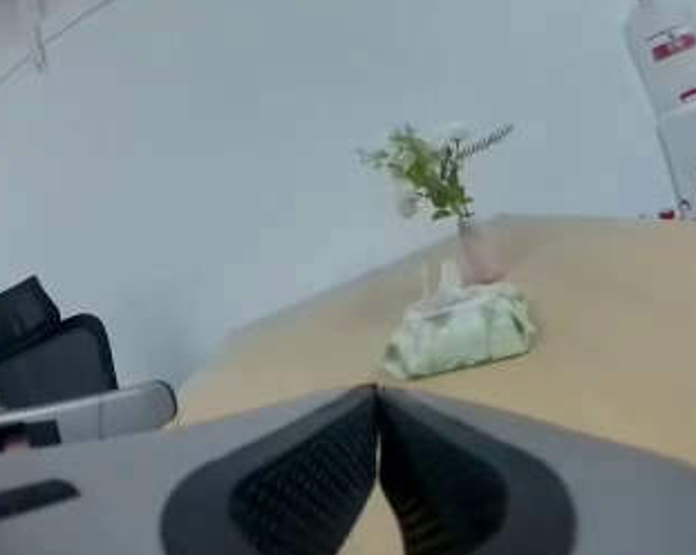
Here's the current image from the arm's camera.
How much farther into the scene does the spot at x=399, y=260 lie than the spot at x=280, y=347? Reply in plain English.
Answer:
Around 30.7 cm, I think.
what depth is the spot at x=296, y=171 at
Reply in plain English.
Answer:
Depth: 104.1 cm.
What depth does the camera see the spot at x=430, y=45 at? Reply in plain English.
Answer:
About 95.1 cm.
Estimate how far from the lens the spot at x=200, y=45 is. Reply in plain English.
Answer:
I'd say 96.4 cm.
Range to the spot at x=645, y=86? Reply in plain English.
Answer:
Estimated at 92.6 cm.
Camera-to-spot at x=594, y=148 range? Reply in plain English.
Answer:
About 100.1 cm from the camera.
